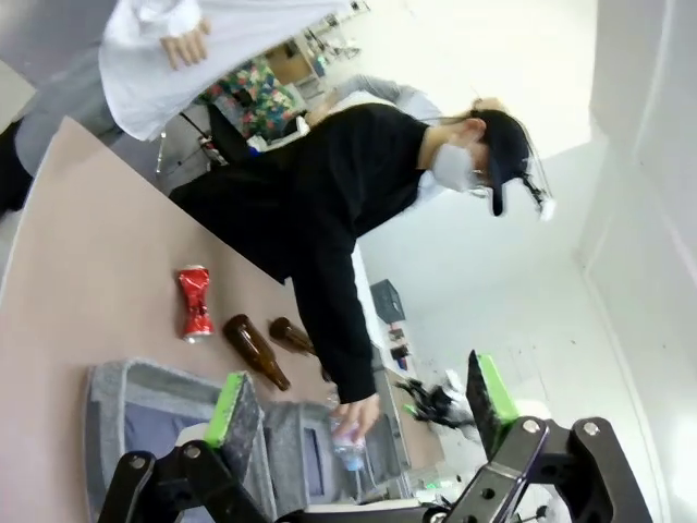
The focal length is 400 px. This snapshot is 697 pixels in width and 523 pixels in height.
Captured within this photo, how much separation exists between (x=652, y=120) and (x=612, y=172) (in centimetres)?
68.1

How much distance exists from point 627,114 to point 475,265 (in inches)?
68.36

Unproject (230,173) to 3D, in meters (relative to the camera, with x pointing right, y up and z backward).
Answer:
(-0.273, 0.215, -0.862)

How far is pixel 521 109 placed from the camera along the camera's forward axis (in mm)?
3657

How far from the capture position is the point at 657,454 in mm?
2340

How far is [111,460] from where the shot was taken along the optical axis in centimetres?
30.7

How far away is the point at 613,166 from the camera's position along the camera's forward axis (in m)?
2.03

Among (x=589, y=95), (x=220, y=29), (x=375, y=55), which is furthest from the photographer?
(x=375, y=55)

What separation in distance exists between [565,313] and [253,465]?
3.32 meters

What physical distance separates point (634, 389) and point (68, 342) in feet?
12.18

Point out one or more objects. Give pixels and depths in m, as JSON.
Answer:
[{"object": "red can", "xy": [195, 304], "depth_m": 0.592}]

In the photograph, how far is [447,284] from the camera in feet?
10.89

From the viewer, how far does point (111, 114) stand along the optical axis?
2.147 feet

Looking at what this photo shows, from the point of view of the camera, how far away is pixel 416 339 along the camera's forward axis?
3.63m

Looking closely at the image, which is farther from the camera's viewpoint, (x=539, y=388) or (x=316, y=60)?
(x=316, y=60)

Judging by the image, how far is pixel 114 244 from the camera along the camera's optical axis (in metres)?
0.51

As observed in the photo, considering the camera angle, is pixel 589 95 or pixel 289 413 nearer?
pixel 289 413

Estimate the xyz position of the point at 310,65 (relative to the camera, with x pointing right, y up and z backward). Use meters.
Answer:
(-0.392, 2.066, -3.683)
